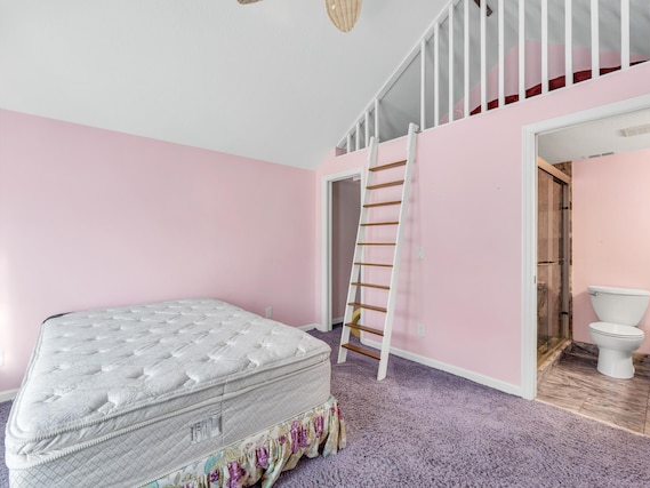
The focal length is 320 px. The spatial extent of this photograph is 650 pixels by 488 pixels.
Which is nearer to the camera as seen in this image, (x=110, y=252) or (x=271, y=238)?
(x=110, y=252)

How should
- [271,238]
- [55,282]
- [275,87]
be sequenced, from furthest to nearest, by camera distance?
[271,238]
[275,87]
[55,282]

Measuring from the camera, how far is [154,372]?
1312 millimetres

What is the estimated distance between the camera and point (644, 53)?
2.42 meters

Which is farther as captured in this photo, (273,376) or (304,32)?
(304,32)

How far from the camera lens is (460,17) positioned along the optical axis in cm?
281

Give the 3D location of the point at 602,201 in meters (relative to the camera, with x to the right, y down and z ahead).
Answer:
(2.79, -0.43, 3.34)

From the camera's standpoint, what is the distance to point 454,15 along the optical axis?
2794 millimetres

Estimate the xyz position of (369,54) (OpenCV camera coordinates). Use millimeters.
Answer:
(379, -1649, 2777)

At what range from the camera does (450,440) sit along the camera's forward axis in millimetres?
1816

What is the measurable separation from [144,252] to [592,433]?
3.33m

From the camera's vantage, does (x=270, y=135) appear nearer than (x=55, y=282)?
No

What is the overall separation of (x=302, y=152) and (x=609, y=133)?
2669 millimetres

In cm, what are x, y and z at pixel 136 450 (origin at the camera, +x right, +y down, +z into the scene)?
(-68, 74, 110)

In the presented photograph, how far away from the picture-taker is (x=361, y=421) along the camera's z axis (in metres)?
1.97

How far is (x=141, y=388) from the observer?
1.17 metres

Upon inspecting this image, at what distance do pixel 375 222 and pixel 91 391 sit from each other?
8.79 ft

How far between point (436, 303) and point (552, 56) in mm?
2367

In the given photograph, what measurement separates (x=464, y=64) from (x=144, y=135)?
2.83 m

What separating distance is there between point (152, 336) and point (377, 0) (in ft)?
9.12

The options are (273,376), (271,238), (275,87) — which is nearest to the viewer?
(273,376)

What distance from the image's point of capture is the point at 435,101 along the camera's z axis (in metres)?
2.84

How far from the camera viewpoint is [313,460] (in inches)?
64.0
